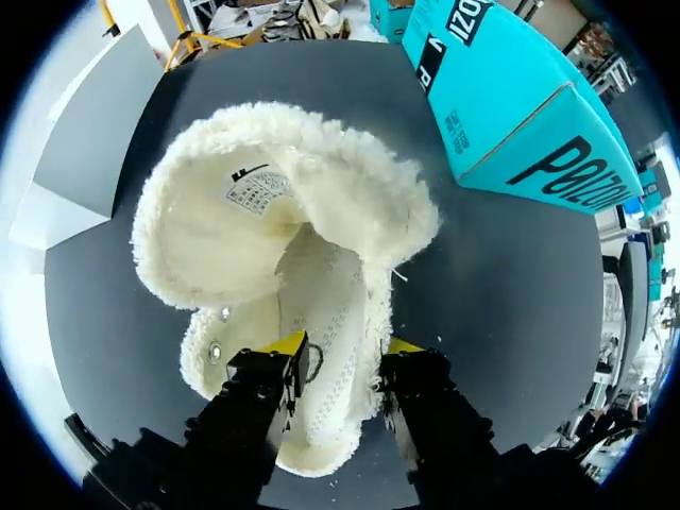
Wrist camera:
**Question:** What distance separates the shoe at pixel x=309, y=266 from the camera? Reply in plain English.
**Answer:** Seen from the camera, the shoe at pixel x=309, y=266 lies at a depth of 6.5 in.

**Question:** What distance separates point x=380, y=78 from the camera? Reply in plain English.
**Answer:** Seen from the camera, point x=380, y=78 lies at a depth of 8.5 in.

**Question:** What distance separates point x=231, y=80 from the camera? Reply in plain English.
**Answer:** Seen from the camera, point x=231, y=80 lies at a depth of 8.0 in.

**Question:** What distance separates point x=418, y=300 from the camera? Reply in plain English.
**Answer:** Seen from the camera, point x=418, y=300 lies at a depth of 6.8 in.

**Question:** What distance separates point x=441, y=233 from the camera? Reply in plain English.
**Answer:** Seen from the camera, point x=441, y=233 lies at a depth of 7.3 in.

